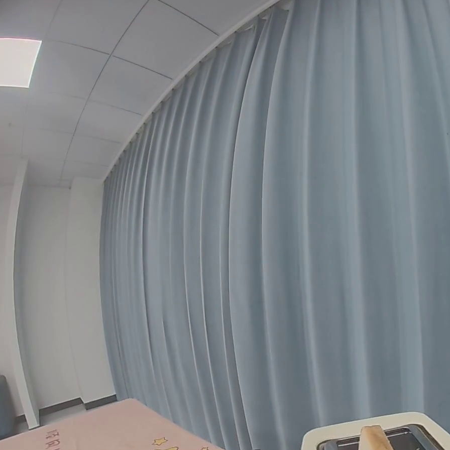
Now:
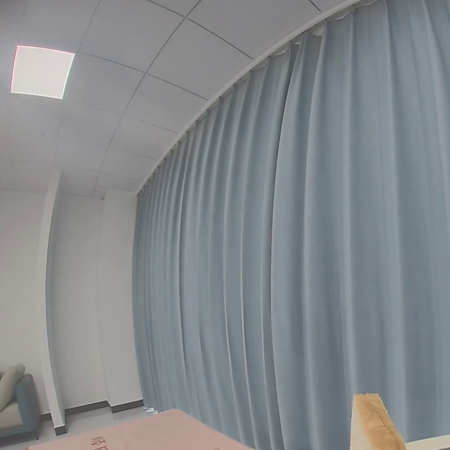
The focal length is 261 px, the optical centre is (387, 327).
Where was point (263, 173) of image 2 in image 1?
[223, 150]
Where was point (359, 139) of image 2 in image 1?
[319, 109]
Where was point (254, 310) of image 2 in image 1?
[214, 294]
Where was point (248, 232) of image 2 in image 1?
[207, 212]
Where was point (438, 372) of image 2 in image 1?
[401, 352]
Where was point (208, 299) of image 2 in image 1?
[170, 285]
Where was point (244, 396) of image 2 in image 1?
[209, 385]
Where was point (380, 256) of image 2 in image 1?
[338, 230]
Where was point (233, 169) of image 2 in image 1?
[194, 148]
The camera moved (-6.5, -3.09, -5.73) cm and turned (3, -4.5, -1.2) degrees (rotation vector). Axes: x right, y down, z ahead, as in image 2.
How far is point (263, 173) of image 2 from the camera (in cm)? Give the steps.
Match in image 1: (223, 150)
Lens distortion: too large to triangulate
Estimated depth: about 116.7 cm
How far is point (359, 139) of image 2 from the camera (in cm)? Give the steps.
Match in image 1: (319, 109)
Lens distortion: too large to triangulate
Estimated depth: about 91.7 cm
